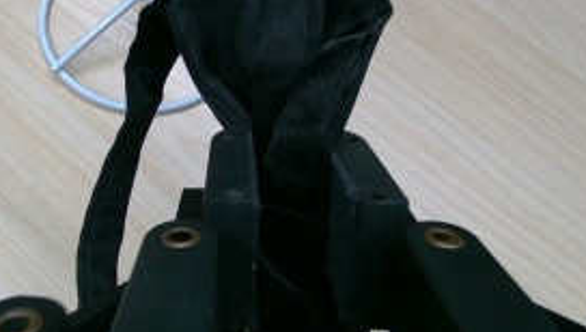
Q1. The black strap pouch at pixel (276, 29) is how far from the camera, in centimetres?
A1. 9.0 cm

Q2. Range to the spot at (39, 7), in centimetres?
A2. 28.0 cm

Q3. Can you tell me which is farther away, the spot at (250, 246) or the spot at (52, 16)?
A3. the spot at (52, 16)

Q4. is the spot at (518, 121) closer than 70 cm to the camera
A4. yes

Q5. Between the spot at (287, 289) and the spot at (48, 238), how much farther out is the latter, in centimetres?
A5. 14.8 cm

